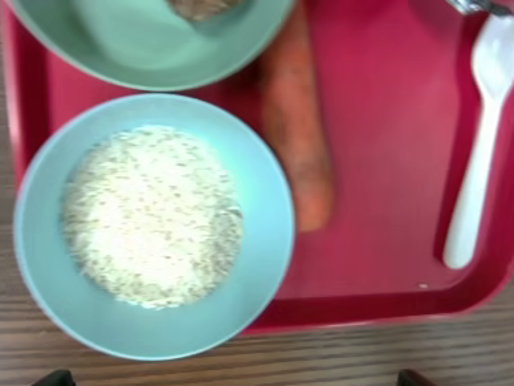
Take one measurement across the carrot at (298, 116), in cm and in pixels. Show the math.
True size ≈ 2.8 cm
Opposite edges: (262, 122), (320, 113)
Apparent size = √((320 - 262)² + (122 - 113)²) = 59 px
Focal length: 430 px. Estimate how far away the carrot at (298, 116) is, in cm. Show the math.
Depth = focal length · true size / apparent size = 430 · 2.8 / 59 = 20.4 cm
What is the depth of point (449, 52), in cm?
24.7
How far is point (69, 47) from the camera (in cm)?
17.1
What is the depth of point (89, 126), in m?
0.178
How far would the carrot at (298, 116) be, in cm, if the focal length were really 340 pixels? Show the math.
Depth = focal length · true size / apparent size = 340 · 2.8 / 59 = 16.1 cm
